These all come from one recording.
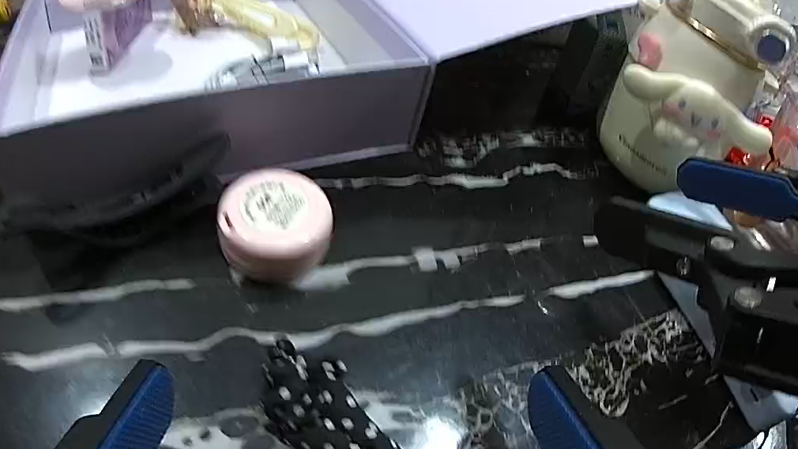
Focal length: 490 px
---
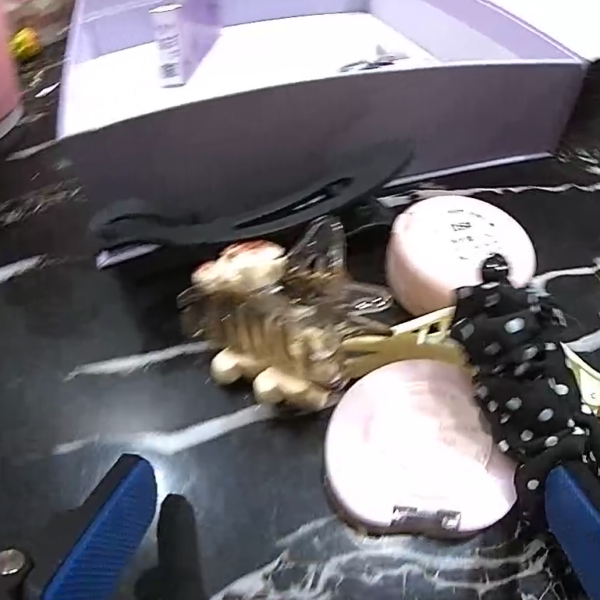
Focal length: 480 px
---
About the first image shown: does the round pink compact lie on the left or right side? Left
